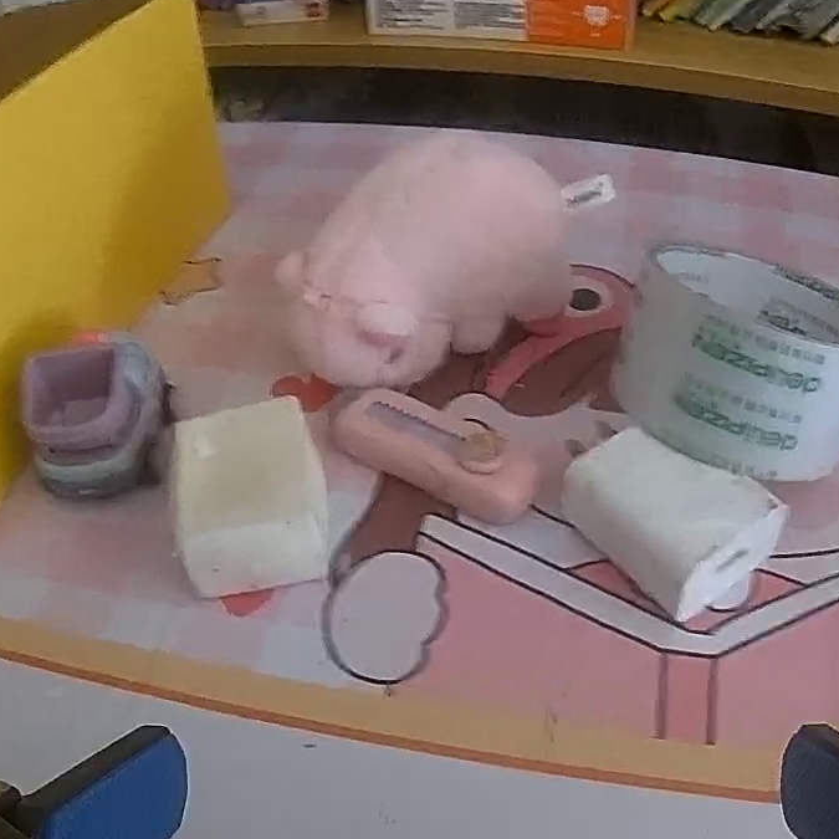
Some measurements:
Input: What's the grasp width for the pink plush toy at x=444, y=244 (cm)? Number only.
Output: 7.2
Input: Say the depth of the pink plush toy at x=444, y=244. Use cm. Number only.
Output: 28.7
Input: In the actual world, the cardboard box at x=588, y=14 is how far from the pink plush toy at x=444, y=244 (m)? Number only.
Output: 0.235
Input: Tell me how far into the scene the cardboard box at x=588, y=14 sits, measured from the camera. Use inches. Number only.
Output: 16.9
